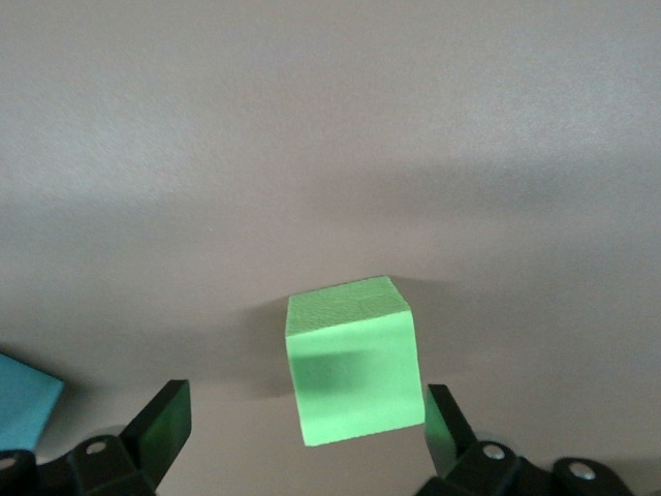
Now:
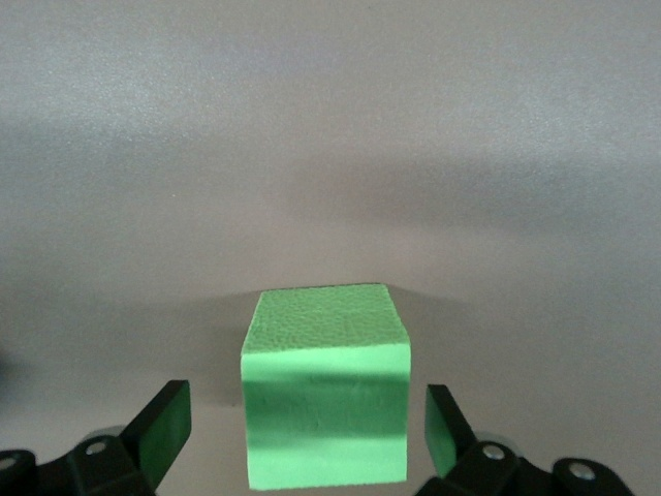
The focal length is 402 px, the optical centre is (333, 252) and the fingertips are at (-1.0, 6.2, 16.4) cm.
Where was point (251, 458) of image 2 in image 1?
[304, 422]
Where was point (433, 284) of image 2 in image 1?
[427, 270]
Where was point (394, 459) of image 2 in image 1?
[413, 405]
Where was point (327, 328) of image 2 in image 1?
[347, 311]
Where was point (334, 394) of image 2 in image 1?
[359, 358]
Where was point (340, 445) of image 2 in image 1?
[369, 400]
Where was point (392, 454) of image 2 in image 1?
[411, 401]
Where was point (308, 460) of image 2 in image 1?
[347, 415]
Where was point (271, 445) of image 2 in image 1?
[317, 407]
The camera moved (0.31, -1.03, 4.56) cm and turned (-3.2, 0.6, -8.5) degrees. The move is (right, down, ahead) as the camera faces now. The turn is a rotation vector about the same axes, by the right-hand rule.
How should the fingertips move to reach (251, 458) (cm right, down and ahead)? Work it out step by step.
Same point in image 1: (304, 422)
Lens distortion: small
With the camera's turn undone = (304, 422) rotated by (3.2, -0.6, 8.5) degrees = (278, 390)
Shift in y = 390 - 458 = -68 px
Pixels from centre = 390 - 252 = 138 px
Depth = (focal length * move down - pixels from centre * move ahead) / shift = (402 * (-1.03) - 138 * 4.56) / (-68) = (-414.06 - 629.28) / (-68) = -1043.34 / (-68) = 15.3 cm
Right of the camera = (x - centre x) * depth / focal length = (251 - 333) * 15.3 / 402 = -3.1 cm
Down from the camera = (y - centre y) * depth / focal length = (458 - 252) * 15.3 / 402 = 7.8 cm
From the fingertips = (right, down, depth) - fingertips = (-3.1, 7.8, 15.3) - (-1.0, 6.2, 16.4) = (-2.1, 1.6, -1.1) cm
Would closing now pinch that exact spot? maybe
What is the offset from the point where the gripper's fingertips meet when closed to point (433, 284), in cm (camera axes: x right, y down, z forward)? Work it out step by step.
Same point in image 1: (427, 270)
Lens distortion: small
With the camera's turn undone = (427, 270) rotated by (3.2, -0.6, 8.5) degrees = (420, 261)
Shift in y = 261 - 284 = -23 px
Pixels from centre = 261 - 252 = 9 px
Depth = (focal length * move down - pixels from centre * move ahead) / shift = (402 * (-1.03) - 9 * 4.56) / (-23) = (-414.06 - 41.04) / (-23) = -455.1 / (-23) = 19.8 cm
Right of the camera = (x - centre x) * depth / focal length = (433 - 333) * 19.8 / 402 = 4.9 cm
Down from the camera = (y - centre y) * depth / focal length = (284 - 252) * 19.8 / 402 = 1.6 cm
From the fingertips = (right, down, depth) - fingertips = (4.9, 1.6, 19.8) - (-1.0, 6.2, 16.4) = (5.9, -4.6, 3.4) cm
Would closing now pinch that exact spot? no
